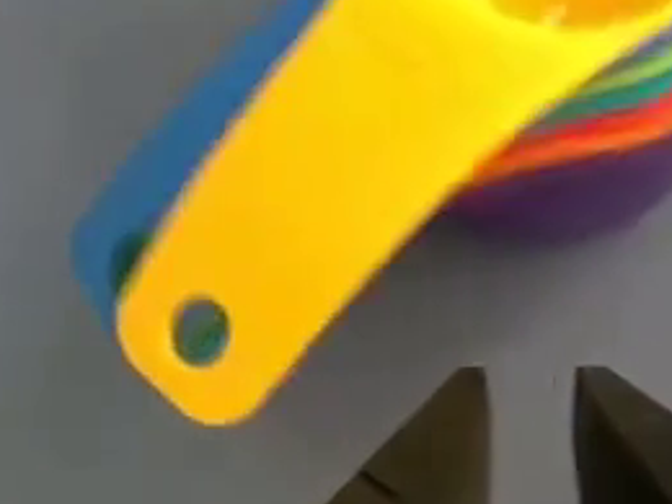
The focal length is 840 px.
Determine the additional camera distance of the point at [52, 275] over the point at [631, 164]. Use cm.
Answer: My estimate is 5.4 centimeters.
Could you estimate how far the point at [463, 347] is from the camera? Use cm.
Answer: The depth is 19.2 centimeters.
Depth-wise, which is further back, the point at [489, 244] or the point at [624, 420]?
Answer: I think the point at [489, 244].
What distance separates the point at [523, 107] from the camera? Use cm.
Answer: 14.1 centimeters.
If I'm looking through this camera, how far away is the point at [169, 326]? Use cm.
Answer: The camera is 15.1 centimeters from the point at [169, 326].
